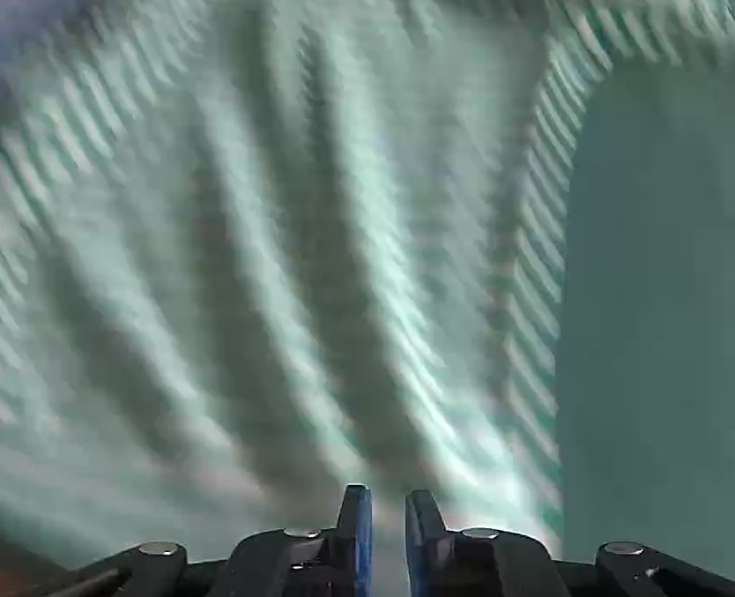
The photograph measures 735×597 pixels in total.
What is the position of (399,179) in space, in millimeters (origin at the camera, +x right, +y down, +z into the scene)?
(18, -68, 373)

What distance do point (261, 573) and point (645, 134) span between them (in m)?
0.361

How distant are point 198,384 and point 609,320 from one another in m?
0.194

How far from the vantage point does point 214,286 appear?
0.342m

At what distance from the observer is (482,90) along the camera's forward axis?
410mm

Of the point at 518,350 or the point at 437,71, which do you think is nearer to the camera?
the point at 518,350

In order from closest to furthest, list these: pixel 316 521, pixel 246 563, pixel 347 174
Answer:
1. pixel 246 563
2. pixel 316 521
3. pixel 347 174

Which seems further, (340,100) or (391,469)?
(340,100)

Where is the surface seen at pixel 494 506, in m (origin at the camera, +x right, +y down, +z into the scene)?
(0.048, 0.079, 0.238)

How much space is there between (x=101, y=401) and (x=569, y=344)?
0.227 meters

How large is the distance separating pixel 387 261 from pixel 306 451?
0.109 m

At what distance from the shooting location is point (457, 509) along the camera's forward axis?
0.241m

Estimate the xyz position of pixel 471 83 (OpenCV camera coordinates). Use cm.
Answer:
(6.8, -14.4, 41.7)

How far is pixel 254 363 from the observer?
305 mm

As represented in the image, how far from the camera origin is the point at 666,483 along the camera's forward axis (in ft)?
0.746

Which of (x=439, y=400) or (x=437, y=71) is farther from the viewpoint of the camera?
(x=437, y=71)

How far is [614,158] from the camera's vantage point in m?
0.354

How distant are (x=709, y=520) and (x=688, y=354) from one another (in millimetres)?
78

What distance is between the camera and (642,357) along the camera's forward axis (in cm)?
26.7

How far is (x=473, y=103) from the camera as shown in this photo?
40.5cm

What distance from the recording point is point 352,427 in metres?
0.274

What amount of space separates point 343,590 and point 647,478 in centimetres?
18.0

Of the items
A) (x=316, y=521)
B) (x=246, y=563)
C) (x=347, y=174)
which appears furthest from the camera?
(x=347, y=174)
